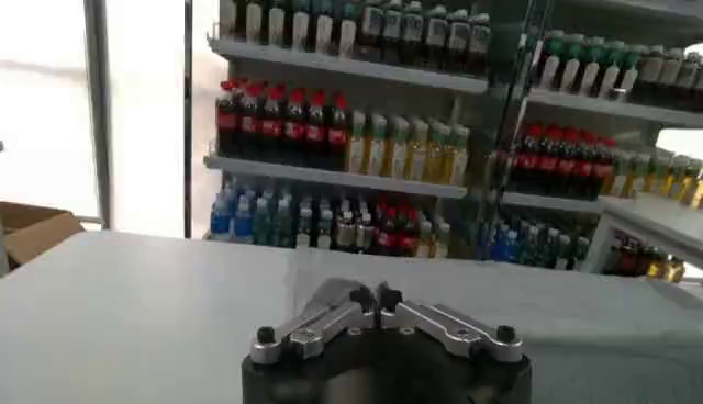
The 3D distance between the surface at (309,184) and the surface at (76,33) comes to one hundred twenty-nine centimetres.
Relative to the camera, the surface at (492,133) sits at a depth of one hundred fifteen centimetres.
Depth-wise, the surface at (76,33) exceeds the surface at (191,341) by one hundred thirty-two centimetres.
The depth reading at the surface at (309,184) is one hundred forty-two centimetres.
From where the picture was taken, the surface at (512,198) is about one hundred twenty-six centimetres away.
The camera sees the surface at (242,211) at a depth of one hundred twenty-three centimetres.
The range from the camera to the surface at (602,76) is one hundred twenty-four centimetres.
